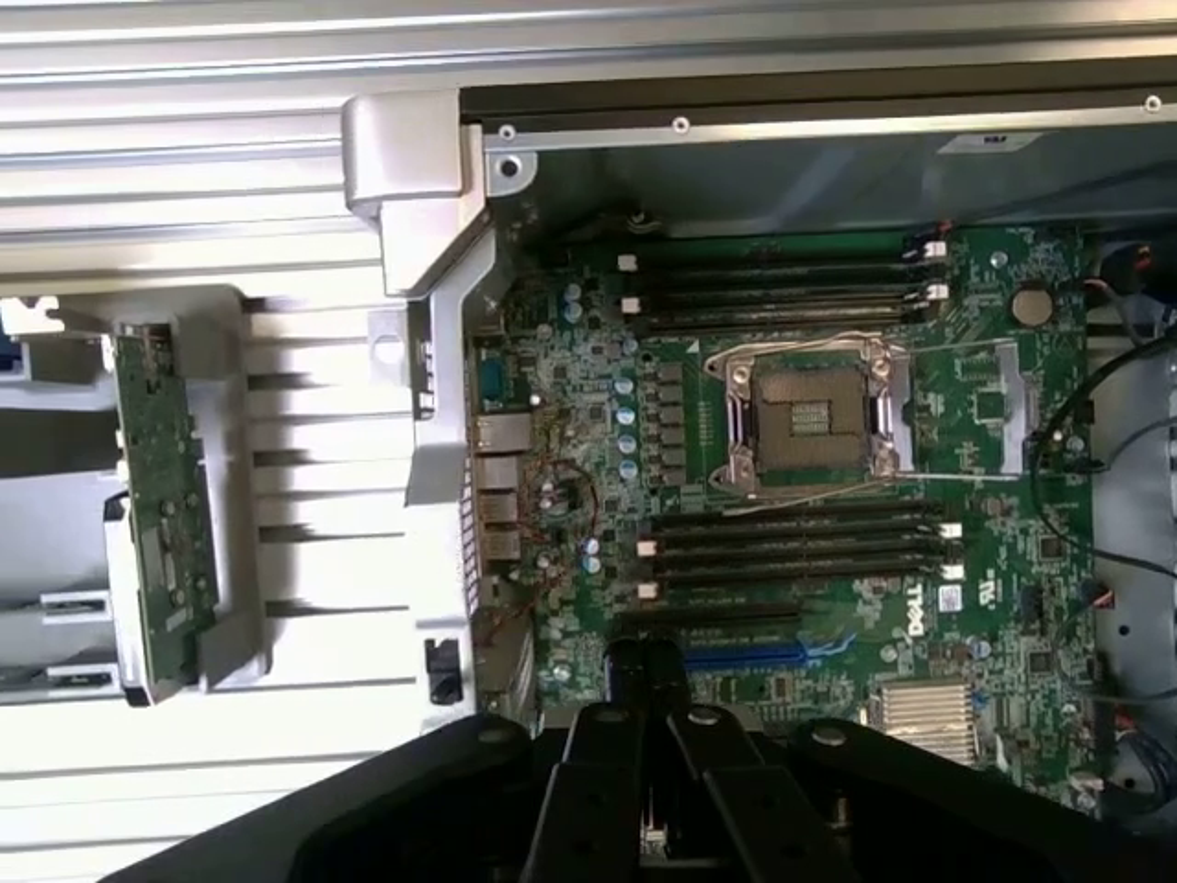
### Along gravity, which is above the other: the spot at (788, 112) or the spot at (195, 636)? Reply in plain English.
It's the spot at (788, 112).

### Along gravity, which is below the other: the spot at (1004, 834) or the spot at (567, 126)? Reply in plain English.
The spot at (567, 126) is lower.

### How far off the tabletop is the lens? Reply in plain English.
The camera is at 37.0 cm.

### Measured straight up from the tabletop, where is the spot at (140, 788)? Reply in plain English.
Its height is 0.0 cm.

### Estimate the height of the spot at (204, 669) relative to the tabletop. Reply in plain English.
It's 4.3 cm up.

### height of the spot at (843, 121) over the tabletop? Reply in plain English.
It's 15.9 cm up.

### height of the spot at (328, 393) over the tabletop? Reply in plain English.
Its height is 0.0 cm.

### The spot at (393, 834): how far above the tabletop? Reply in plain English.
Its height is 28.7 cm.

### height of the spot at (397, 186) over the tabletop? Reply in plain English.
It's 16.1 cm up.

